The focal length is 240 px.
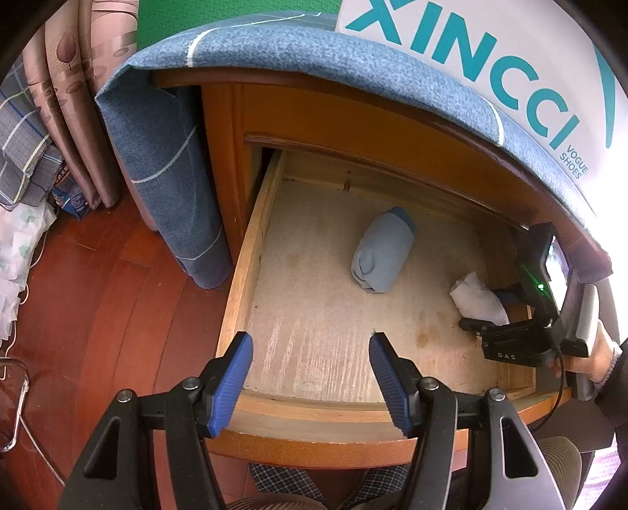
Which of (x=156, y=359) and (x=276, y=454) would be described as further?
(x=156, y=359)

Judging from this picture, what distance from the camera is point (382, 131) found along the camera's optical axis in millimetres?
133

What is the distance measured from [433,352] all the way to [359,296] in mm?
120

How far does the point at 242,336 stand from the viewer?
0.107m

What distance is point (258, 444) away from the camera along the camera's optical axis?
91 millimetres

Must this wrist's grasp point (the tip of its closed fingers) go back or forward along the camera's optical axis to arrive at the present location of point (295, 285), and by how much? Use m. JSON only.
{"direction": "forward", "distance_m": 0.132}

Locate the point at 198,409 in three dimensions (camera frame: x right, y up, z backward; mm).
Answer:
(-37, -46, -63)

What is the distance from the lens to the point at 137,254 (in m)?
0.505

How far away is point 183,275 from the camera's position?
50.7cm

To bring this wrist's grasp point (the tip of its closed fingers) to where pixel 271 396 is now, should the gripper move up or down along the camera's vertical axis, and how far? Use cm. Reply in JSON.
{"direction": "down", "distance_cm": 8.1}

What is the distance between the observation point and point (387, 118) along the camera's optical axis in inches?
4.85

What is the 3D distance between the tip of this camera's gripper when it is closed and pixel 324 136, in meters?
0.128

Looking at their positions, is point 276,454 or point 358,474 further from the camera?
point 358,474

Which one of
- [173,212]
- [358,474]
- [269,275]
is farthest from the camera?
[358,474]

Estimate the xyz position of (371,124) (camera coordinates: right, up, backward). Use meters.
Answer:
(0.038, 0.093, -0.130)

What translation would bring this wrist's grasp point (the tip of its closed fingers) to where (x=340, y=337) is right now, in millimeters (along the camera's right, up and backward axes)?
(31, -38, -118)

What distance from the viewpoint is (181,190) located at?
162mm

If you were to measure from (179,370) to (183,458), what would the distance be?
0.481 m

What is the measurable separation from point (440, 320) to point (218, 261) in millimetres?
298

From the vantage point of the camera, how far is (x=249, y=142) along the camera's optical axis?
162 millimetres

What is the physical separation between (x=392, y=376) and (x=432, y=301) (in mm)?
243

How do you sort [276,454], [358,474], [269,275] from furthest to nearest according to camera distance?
[358,474]
[269,275]
[276,454]

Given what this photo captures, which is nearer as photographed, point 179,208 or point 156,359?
point 179,208

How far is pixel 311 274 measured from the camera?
271 mm

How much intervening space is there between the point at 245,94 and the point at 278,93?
23 millimetres

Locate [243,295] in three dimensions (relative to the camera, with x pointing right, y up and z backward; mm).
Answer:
(-55, -20, -188)

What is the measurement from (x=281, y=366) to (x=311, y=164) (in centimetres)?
24.2
